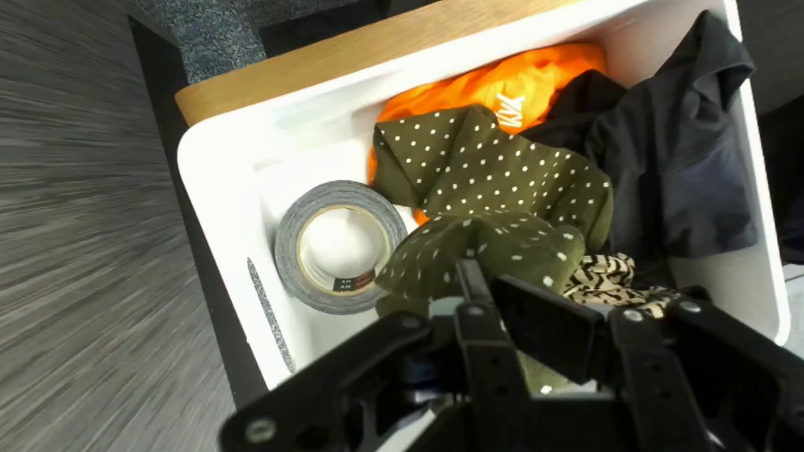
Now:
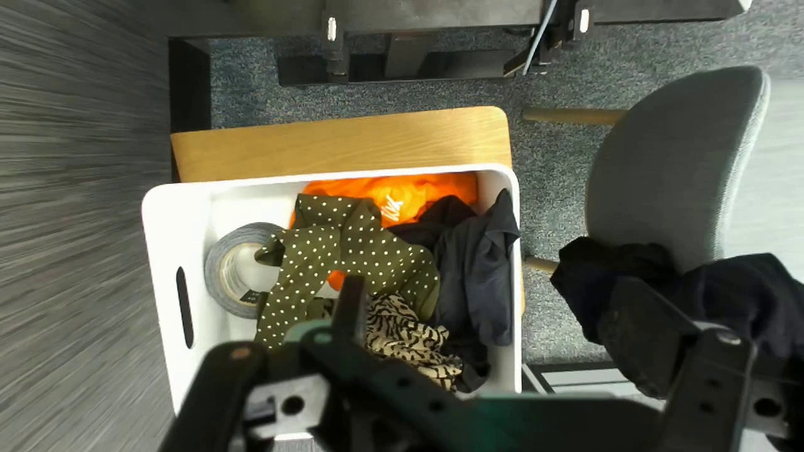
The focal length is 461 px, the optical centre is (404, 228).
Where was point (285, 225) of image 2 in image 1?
[363, 178]
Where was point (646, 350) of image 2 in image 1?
on the gripper
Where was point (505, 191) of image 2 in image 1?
[707, 14]
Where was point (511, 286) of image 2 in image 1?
[744, 154]
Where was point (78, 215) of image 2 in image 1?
[78, 244]
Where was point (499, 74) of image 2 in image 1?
out of view
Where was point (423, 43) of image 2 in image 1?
out of view
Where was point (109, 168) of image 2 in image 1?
[101, 181]
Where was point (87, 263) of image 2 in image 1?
[106, 305]
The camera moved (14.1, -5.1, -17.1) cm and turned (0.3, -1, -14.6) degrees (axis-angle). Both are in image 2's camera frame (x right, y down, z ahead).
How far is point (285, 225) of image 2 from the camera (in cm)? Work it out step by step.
Match in image 1: (363, 178)
Lens distortion: small
With the camera's turn undone = (363, 178) rotated by (-0.3, 1, 14.6) degrees = (385, 173)
Disparity in x = 385 - 285 = 100 px
Pixels from centre = 385 - 404 = -19 px
Depth = (focal length × move right - pixels from centre × move ahead) / disparity = (461 × 14.1 - (-19) × (-17.1)) / 100 = (6500.1 - 324.9) / 100 = 6175.2 / 100 = 61.8 cm
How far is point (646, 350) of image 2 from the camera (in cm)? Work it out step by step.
Match in image 1: it moves with the camera, so can't triangulate
Depth by eye ≈ 13.9 cm
